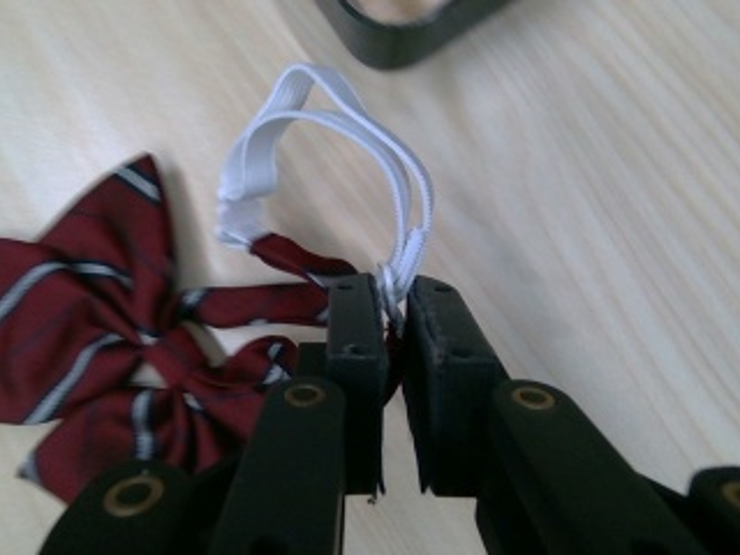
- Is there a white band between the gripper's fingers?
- Yes, there is.
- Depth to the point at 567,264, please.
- approximately 6.8 in
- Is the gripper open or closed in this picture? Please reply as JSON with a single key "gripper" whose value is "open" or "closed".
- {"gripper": "closed"}
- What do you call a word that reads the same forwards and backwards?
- A word that reads the same in both directions is called a palindrome.
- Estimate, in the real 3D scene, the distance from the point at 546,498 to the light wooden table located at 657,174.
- approximately 6.1 in
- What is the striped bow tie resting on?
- The striped bow tie is resting on a light wood-grain surface.
